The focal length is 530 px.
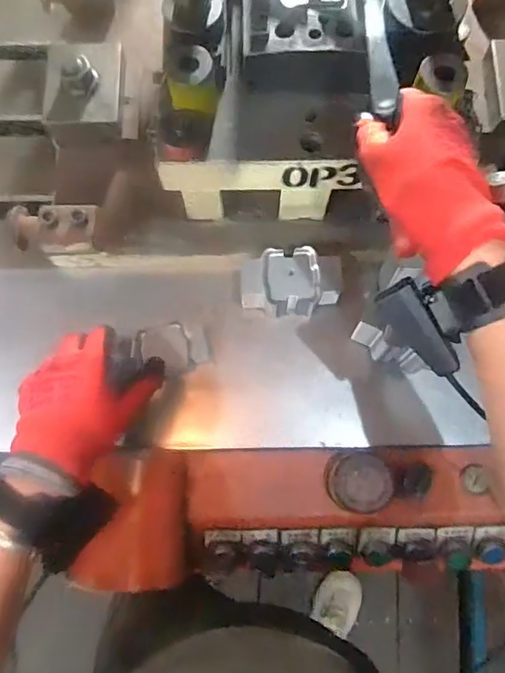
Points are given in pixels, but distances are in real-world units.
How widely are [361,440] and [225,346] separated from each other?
17.2cm

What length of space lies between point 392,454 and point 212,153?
1.184 feet

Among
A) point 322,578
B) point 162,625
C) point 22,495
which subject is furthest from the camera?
point 322,578

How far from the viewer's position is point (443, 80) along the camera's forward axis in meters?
0.43

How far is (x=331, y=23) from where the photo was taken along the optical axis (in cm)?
44.1

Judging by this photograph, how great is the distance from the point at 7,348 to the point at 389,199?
433 millimetres

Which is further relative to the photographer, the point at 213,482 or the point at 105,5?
the point at 105,5

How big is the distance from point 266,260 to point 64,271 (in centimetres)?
22.8

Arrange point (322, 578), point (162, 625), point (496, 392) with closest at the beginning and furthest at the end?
1. point (496, 392)
2. point (162, 625)
3. point (322, 578)

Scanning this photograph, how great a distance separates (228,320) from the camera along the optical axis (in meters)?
0.57

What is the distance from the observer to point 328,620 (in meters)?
1.19

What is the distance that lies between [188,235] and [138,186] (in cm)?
8.6

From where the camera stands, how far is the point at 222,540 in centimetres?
54.1

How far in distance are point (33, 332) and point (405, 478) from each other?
42.4cm

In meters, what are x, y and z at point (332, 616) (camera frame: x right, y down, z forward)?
(0.182, 0.634, 1.194)

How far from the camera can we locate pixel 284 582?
3.984ft

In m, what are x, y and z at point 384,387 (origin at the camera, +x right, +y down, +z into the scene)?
(0.143, 0.055, 0.572)

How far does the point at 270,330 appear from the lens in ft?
1.85

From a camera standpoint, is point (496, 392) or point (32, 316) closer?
point (496, 392)

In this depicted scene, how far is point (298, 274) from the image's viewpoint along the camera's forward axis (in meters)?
0.53

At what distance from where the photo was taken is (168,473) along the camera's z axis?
0.53 metres

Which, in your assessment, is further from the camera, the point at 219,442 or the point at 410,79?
the point at 219,442

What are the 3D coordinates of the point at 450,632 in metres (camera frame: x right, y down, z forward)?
(0.469, 0.700, 1.247)
